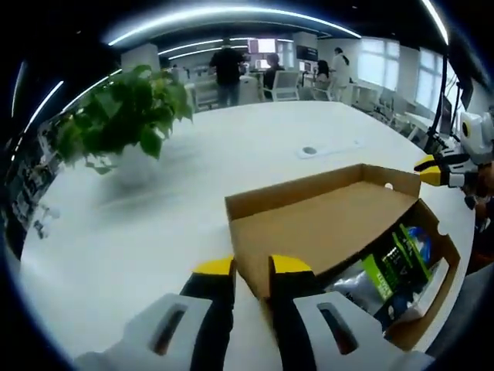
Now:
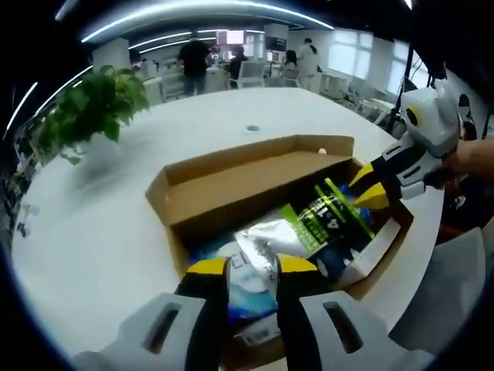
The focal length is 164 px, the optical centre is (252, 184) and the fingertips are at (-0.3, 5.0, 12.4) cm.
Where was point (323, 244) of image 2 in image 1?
[394, 291]
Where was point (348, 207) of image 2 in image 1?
[415, 252]
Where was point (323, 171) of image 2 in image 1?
[399, 220]
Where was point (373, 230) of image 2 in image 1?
[429, 272]
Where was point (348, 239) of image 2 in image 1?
[412, 283]
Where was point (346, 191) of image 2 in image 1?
[415, 235]
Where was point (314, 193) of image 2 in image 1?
[391, 241]
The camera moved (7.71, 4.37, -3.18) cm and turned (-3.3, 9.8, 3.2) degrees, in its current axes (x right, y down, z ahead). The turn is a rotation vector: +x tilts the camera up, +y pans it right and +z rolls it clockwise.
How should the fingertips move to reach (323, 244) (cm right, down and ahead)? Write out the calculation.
Match in image 1: (394, 291)
Lens distortion: too large to triangulate
Estimated depth ≈ 17.7 cm
Right of the camera ≈ 8.6 cm
Down from the camera ≈ 7.3 cm
From the fingertips = (right, down, depth) - fingertips = (8.6, 7.3, 17.7) - (-0.3, 5.0, 12.4) = (8.9, 2.3, 5.3) cm
Would closing now pinch that exact spot? no
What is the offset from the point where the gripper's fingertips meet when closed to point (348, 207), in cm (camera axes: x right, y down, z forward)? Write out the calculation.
Match in image 1: (415, 252)
Lens distortion: too large to triangulate
Estimated depth ≈ 20.2 cm
Right of the camera ≈ 13.6 cm
Down from the camera ≈ 3.3 cm
From the fingertips = (right, down, depth) - fingertips = (13.6, 3.3, 20.2) - (-0.3, 5.0, 12.4) = (13.9, -1.7, 7.8) cm
Would closing now pinch that exact spot? no
